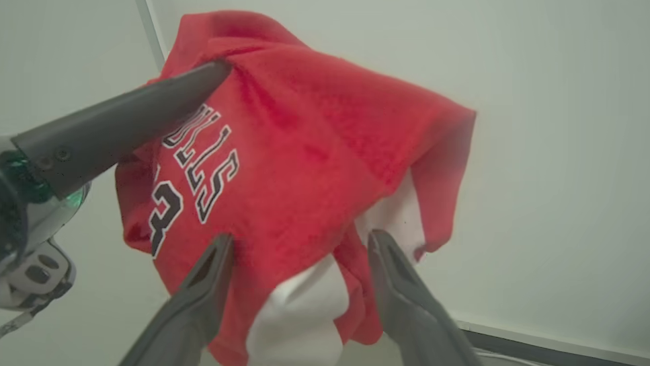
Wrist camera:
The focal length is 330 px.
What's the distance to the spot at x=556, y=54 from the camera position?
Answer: The spot at x=556, y=54 sits about 48.0 centimetres away.
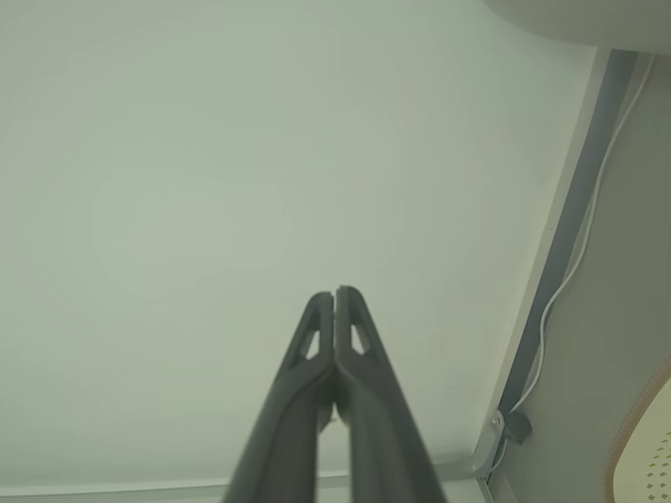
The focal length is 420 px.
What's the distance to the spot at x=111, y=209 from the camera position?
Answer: The spot at x=111, y=209 sits about 63.4 centimetres away.
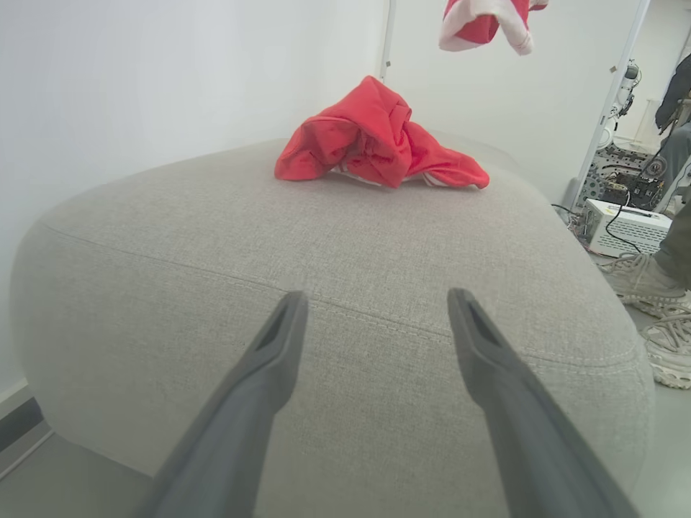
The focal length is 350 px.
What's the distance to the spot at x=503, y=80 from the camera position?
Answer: The spot at x=503, y=80 sits about 135.5 centimetres away.
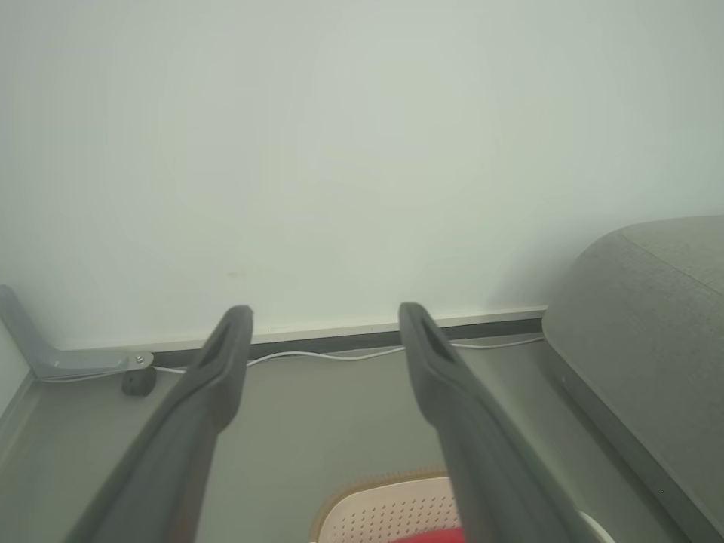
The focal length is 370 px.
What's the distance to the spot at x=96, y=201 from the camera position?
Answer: The spot at x=96, y=201 sits about 53.3 centimetres away.
